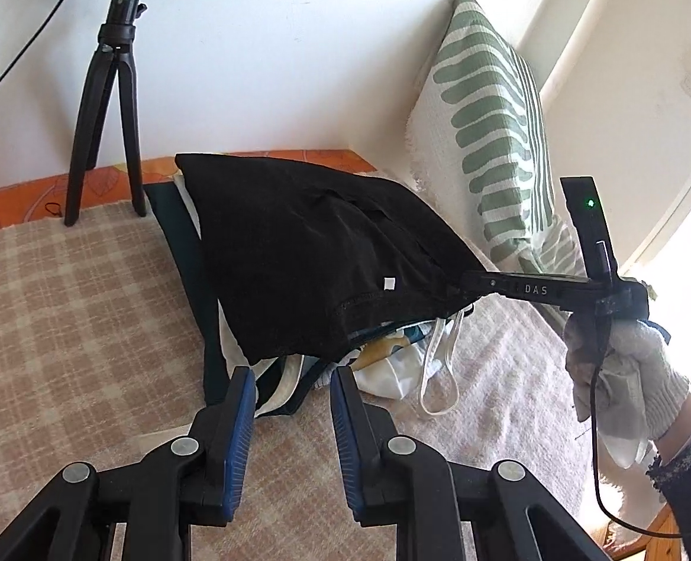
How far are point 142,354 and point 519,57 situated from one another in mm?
1092

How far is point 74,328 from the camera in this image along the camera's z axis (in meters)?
0.199

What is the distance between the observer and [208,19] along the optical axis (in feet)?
1.010

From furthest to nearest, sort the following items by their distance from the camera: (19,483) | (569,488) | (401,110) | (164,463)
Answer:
(401,110) > (569,488) > (19,483) > (164,463)

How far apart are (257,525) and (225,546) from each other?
0.96 inches

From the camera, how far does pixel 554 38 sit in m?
0.795

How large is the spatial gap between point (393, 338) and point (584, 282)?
0.161 meters

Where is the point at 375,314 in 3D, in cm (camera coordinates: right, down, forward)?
(2.2, 2.4, 25.7)

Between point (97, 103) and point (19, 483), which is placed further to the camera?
point (97, 103)

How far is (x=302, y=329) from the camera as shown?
0.686 feet

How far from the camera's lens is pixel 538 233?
0.898m

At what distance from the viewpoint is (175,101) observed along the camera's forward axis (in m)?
0.364

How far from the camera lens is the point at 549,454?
1.070 ft

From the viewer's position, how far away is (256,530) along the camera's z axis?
0.172 m

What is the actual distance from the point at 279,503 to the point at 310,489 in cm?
2.3

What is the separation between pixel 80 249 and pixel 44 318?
7.7 centimetres

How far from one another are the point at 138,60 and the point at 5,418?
0.360m

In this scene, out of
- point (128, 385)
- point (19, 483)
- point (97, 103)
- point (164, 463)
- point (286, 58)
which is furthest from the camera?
point (286, 58)

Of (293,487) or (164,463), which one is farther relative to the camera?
(293,487)

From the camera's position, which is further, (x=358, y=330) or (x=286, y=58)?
(x=286, y=58)

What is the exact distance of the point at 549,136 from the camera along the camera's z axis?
119.3 centimetres

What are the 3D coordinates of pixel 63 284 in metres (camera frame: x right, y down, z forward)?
(-0.212, 0.003, 0.215)

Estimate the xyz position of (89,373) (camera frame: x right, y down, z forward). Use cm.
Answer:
(-16.3, 6.1, 18.6)
